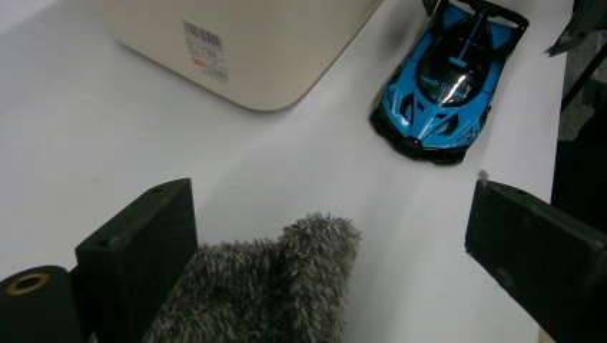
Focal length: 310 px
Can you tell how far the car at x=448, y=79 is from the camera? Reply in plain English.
The depth of the car at x=448, y=79 is 21.0 cm.

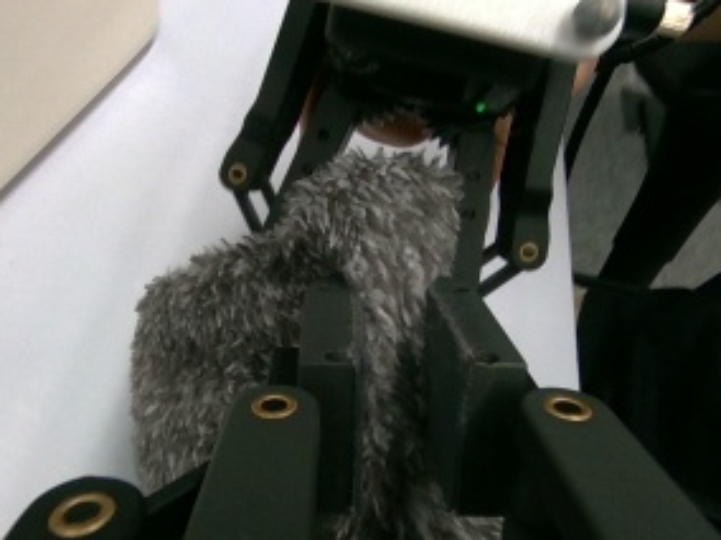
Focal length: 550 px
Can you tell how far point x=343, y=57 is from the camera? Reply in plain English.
The depth of point x=343, y=57 is 14.4 cm.

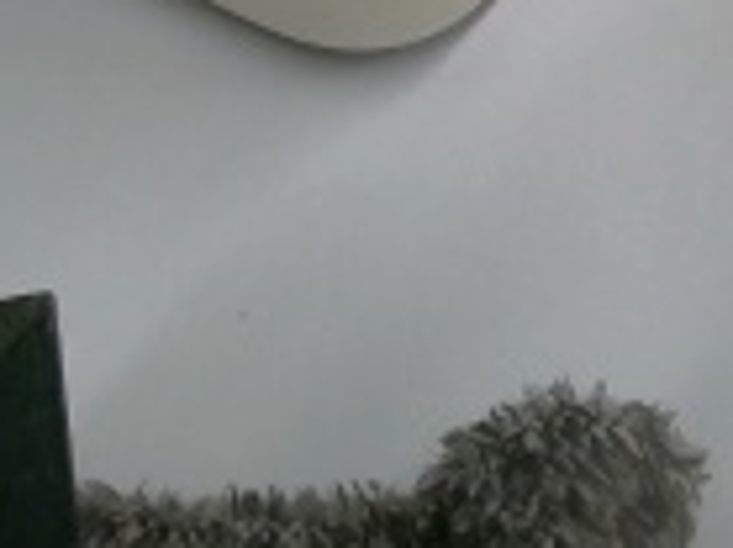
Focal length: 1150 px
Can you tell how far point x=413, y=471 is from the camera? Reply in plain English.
The depth of point x=413, y=471 is 18.7 cm.

